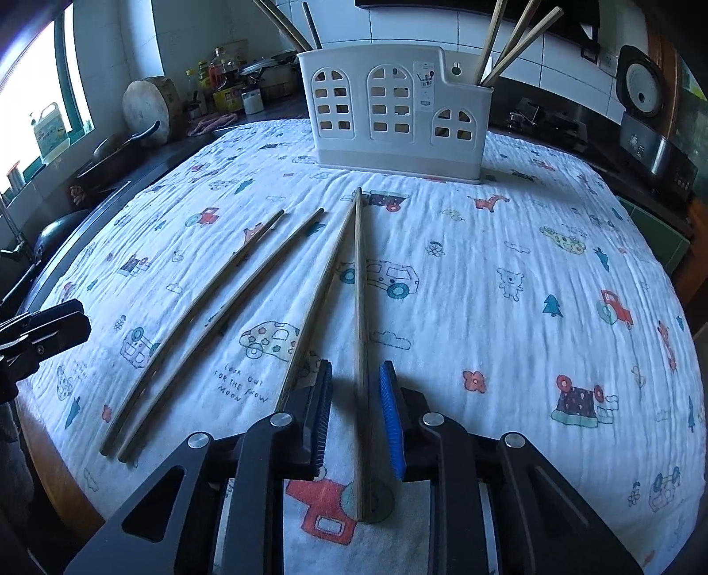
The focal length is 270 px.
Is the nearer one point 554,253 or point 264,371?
point 264,371

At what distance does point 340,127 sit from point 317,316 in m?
0.216

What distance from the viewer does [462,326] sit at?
0.143 metres

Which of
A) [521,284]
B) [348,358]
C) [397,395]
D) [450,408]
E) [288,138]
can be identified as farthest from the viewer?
[288,138]

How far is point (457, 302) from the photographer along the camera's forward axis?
153 millimetres

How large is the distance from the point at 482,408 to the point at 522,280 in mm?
97

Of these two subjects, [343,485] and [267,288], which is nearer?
[343,485]

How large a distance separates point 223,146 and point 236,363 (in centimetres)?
48.4

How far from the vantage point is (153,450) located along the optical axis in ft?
0.342

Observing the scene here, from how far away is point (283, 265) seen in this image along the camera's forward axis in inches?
7.25

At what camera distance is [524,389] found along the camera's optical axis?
11.5 centimetres

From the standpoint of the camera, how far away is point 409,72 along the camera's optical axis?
0.177 metres

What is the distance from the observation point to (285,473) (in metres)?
0.063

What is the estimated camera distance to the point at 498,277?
163 mm

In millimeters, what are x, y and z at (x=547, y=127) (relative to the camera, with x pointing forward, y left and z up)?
(516, -564, 505)

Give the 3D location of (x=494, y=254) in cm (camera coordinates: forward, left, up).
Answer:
(17.6, -10.2, 3.3)

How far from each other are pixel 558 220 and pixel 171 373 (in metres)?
0.345

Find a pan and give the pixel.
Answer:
[120,151]

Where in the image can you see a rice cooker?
(642, 89)
